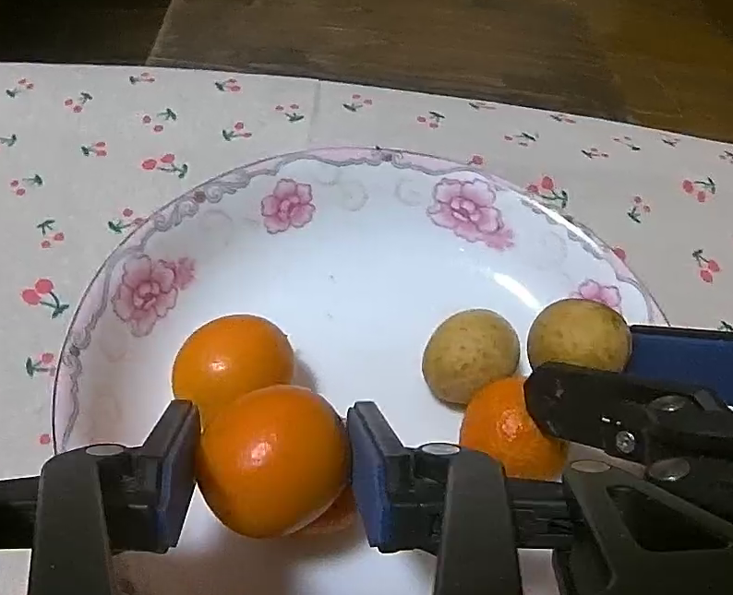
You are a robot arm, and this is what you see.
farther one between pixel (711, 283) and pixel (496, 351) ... pixel (711, 283)
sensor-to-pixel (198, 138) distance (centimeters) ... 28.2
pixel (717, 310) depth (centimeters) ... 26.3
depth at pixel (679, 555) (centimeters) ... 7.0
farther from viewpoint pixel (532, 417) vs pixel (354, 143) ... pixel (354, 143)
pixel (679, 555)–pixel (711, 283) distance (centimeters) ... 23.2
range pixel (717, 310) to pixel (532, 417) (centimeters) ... 13.9
